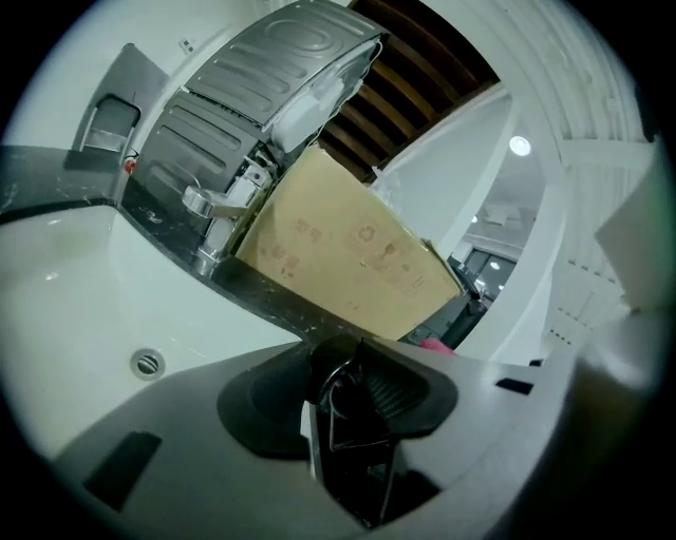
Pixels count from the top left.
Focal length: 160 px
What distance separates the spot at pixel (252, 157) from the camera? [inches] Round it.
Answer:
Estimated at 19 in.
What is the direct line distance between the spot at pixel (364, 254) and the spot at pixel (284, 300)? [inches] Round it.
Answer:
Looks like 7 in.
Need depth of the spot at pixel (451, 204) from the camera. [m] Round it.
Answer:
The depth is 0.66 m.
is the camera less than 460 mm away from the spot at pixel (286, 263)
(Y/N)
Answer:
Y.
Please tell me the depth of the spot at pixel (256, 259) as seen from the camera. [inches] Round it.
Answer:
Roughly 12 in.
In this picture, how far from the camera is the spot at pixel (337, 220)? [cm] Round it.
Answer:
It's 29 cm away.
